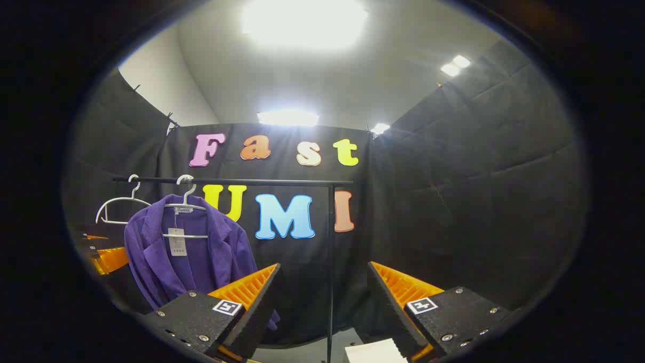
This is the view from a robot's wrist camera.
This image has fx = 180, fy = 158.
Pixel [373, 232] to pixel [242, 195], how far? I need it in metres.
About 0.924 m

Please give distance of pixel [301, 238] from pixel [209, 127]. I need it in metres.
About 1.257 m

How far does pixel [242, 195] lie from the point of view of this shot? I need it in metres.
About 1.039 m

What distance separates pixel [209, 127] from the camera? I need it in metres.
About 1.162 m

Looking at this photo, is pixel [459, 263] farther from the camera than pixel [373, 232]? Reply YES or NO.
NO

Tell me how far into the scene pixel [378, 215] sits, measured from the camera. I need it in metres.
About 1.107 m

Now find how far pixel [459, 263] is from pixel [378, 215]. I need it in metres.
About 0.672 m

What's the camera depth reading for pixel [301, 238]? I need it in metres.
About 1.005 m

